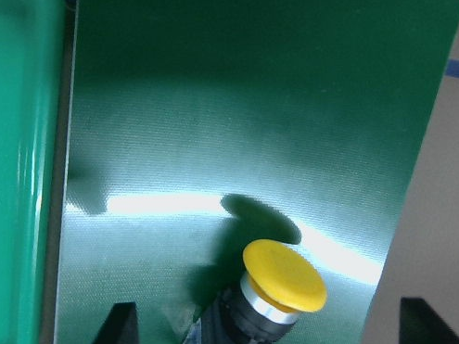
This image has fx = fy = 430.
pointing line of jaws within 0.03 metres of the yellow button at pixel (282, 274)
yep
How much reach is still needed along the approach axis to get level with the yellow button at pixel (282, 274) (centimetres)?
about 0.7 centimetres
